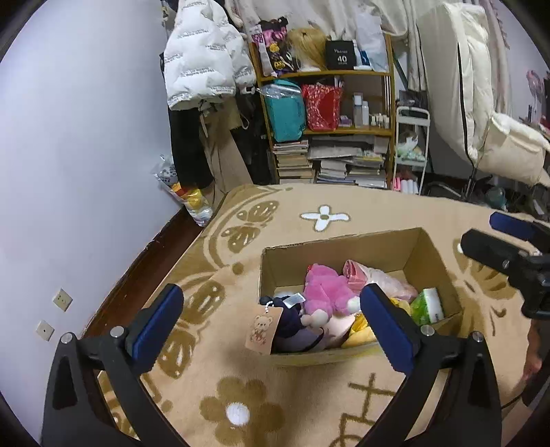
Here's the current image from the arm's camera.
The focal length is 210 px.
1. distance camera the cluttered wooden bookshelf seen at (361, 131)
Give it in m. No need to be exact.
Estimated at 0.97 m.
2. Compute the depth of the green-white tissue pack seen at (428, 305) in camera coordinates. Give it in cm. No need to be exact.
It's roughly 20 cm from the lens.
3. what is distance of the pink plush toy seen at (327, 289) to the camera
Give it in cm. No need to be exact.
Roughly 23 cm.
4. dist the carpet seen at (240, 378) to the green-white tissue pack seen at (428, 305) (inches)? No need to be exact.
Best guess: 11 in.
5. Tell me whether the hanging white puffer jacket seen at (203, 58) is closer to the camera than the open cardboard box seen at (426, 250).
No.
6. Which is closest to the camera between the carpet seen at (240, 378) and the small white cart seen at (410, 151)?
The carpet is in front.
